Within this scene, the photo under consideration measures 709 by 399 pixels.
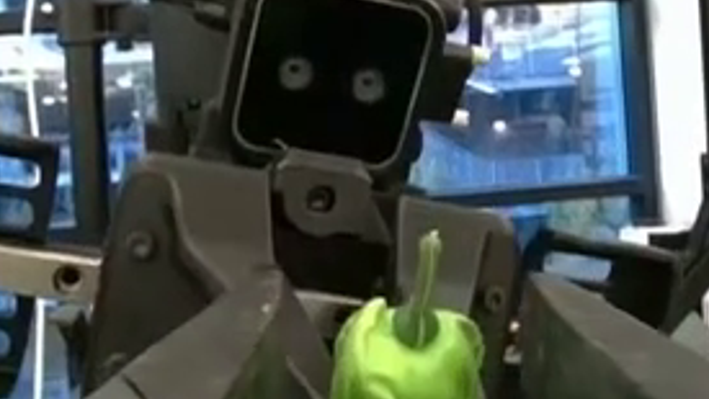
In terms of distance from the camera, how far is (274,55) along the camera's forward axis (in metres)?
0.197

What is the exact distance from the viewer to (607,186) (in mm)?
3428

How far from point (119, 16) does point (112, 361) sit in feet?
3.010

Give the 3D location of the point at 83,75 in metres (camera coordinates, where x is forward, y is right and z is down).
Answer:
(1.008, -0.332, -0.152)

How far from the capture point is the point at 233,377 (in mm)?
76

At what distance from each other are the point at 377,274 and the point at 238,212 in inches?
1.53

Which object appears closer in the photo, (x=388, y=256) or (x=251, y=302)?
(x=251, y=302)

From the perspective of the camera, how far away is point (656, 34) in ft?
10.660

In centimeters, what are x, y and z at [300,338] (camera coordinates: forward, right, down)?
(12.1, -0.8, 2.0)

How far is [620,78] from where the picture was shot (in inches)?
134.14

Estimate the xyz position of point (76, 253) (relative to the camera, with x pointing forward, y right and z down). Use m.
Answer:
(0.181, -0.061, 0.012)

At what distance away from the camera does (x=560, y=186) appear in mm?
3439

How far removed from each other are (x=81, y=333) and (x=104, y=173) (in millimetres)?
889

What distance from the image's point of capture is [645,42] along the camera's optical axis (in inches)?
129.73

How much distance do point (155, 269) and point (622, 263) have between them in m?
0.117

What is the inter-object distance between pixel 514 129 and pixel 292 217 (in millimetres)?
3318

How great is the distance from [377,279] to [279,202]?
0.096 feet

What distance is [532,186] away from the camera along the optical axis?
3.438m

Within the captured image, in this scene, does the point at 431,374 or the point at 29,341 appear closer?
the point at 431,374

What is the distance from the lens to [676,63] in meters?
3.196
